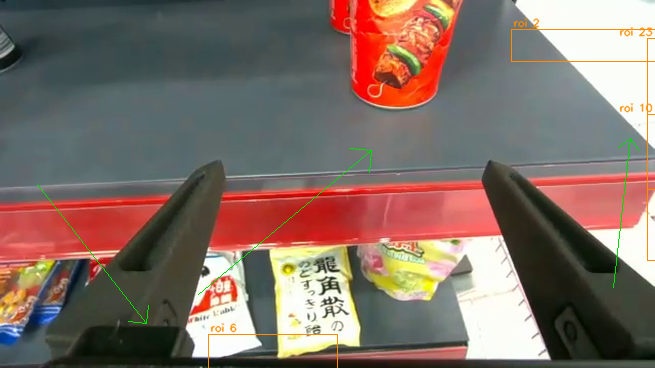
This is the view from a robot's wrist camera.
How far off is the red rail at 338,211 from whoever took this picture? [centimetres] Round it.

17 cm or so.

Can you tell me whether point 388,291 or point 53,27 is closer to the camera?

I'd say point 53,27.

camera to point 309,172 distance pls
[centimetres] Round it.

Depth: 17 cm.

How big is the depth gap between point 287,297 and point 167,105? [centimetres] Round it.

It's 28 cm farther away.

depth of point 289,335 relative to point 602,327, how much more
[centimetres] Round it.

Roughly 38 cm farther from the camera.

